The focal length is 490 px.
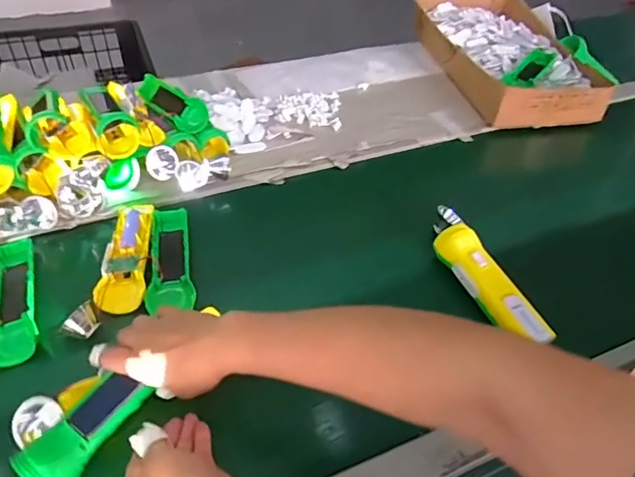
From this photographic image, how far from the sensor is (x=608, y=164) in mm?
982

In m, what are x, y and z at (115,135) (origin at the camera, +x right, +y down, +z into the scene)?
(-0.263, -0.135, 0.630)

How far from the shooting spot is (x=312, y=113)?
2.613ft

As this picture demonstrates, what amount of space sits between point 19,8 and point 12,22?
0.082 metres

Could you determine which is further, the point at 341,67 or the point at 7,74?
the point at 7,74

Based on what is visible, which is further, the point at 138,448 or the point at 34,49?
the point at 34,49

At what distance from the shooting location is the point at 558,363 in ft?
0.923

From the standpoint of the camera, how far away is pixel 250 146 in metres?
0.742

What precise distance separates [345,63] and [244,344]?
662mm

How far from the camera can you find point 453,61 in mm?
877

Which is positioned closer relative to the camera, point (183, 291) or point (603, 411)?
point (603, 411)

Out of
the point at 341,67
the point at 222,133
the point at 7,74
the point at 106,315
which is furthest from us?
the point at 7,74

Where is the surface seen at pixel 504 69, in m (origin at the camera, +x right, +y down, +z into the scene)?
(0.321, -0.292, 0.832)

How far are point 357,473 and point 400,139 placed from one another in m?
0.490

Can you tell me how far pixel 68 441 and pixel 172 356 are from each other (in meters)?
0.106

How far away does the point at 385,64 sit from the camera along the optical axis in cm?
90.2

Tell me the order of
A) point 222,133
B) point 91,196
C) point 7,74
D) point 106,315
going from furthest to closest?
point 7,74
point 222,133
point 91,196
point 106,315

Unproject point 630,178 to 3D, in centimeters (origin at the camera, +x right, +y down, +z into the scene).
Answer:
(65.5, -12.7, 102.3)

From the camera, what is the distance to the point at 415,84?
2.739 feet

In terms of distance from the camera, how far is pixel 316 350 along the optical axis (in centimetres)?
35.7

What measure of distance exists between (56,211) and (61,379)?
0.695ft

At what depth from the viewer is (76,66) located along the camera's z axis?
4.030 feet

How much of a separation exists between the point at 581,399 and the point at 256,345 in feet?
0.720
